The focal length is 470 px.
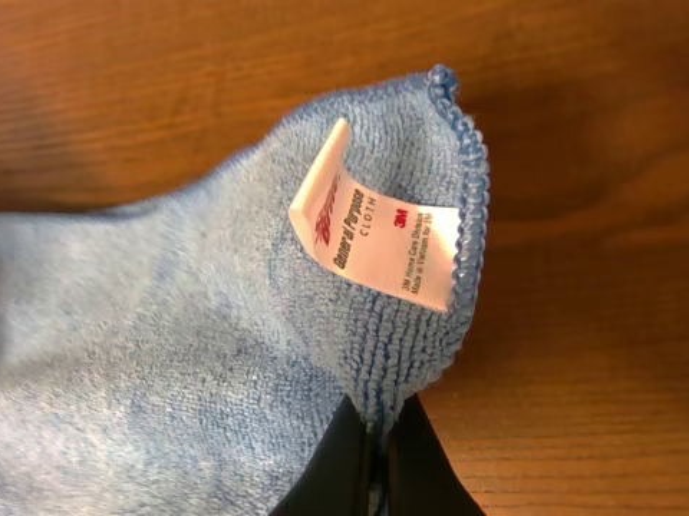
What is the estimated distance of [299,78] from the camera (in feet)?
0.74

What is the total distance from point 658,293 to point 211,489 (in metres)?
0.19

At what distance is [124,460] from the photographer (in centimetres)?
20.5

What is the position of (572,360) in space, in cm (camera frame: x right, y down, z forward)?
(8.3, 3.7, 16.3)

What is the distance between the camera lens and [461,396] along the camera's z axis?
0.17m

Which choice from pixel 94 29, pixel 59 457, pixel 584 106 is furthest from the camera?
pixel 94 29

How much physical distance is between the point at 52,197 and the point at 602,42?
0.28 m

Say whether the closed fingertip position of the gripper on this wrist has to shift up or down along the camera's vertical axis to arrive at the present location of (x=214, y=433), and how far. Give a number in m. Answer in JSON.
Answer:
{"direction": "down", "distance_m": 0.037}

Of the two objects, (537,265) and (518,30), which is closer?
(537,265)

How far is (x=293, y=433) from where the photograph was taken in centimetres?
18.1

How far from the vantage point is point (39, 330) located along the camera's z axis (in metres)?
0.23

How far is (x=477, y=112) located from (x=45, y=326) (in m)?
0.23

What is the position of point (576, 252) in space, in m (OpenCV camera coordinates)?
(0.088, -0.002, 0.170)

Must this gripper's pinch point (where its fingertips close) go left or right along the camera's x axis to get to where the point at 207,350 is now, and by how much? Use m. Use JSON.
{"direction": "left", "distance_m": 0.064}

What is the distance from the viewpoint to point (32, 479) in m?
0.22

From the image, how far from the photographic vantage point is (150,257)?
0.22 m

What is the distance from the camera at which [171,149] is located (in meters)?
0.24

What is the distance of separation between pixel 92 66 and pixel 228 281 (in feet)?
0.53

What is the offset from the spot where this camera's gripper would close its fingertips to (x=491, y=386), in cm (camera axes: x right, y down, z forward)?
(4.8, 1.4, 7.6)

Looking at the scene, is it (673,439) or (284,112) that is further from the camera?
(284,112)

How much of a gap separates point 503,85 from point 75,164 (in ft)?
0.72

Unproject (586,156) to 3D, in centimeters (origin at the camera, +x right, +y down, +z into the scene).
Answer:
(9.5, -4.0, 17.6)

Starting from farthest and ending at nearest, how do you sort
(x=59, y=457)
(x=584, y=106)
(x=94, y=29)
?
(x=94, y=29) > (x=59, y=457) > (x=584, y=106)

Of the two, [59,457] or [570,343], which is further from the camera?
[59,457]

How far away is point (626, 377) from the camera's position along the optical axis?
6.18 inches

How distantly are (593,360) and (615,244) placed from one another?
44 mm

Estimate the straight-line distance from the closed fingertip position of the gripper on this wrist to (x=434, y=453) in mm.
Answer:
26
